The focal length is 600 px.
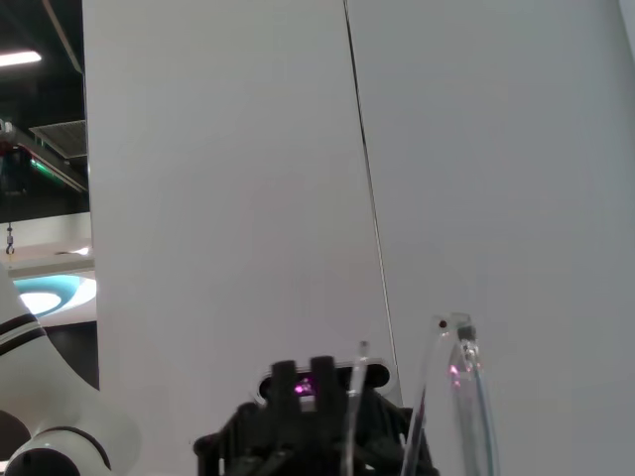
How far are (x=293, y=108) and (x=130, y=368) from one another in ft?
1.323

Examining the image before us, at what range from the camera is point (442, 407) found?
0.729 meters

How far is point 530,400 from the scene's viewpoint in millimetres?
721

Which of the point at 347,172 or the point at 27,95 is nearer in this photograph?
the point at 347,172

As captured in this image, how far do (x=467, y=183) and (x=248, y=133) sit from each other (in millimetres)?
296

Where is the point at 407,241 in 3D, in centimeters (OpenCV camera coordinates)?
(10.5, 0.3, 76.0)

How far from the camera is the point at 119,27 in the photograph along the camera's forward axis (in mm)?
868

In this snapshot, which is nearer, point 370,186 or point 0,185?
point 370,186

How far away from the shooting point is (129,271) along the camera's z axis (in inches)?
32.02

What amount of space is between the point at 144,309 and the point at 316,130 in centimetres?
32.9

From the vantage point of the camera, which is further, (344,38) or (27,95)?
(27,95)

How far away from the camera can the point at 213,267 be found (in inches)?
31.26

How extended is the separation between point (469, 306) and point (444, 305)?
0.030 meters

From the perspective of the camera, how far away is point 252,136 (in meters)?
0.807

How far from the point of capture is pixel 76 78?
420.2 cm

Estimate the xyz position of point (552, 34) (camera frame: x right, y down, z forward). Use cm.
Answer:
(28.6, -25.7, 76.0)

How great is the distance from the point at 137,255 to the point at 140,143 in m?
0.157

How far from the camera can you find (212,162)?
81.3cm

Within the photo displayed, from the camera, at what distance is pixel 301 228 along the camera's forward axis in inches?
30.78

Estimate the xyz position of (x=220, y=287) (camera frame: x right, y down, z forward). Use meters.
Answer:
(-0.136, 0.063, 0.789)

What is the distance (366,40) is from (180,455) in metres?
0.584
